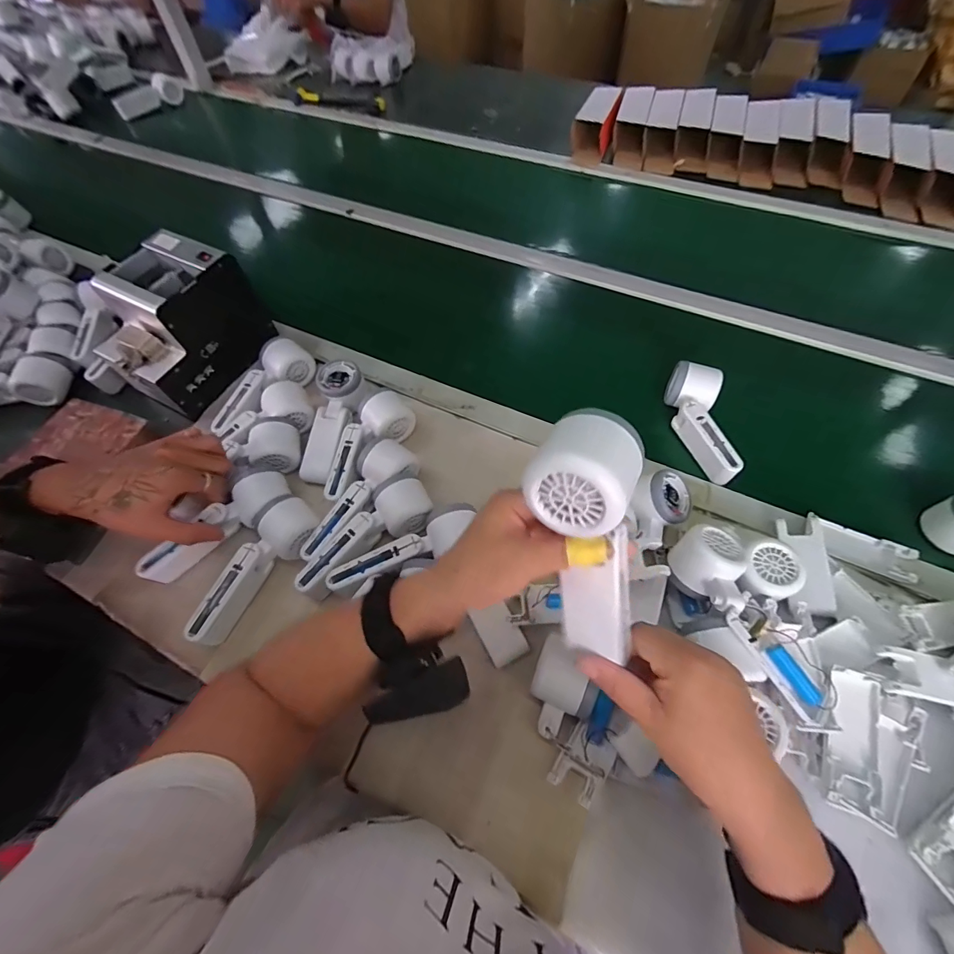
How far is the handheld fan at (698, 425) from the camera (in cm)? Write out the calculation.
Opposite edges: (687, 361), (717, 485)
True span ~ 16.1 cm
Apparent span = sqrt((717 - 687)**2 + (485 - 361)**2) = 128 px
Focal length ~ 430 px
Distance = focal length * true span / apparent span = 430 * 16.1 / 128 = 54.1 cm
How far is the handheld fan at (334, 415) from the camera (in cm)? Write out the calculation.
Opposite edges: (342, 361), (321, 485)
True span ~ 16.6 cm
Apparent span = sqrt((342 - 321)**2 + (485 - 361)**2) = 126 px
Distance = focal length * true span / apparent span = 430 * 16.6 / 126 = 56.7 cm
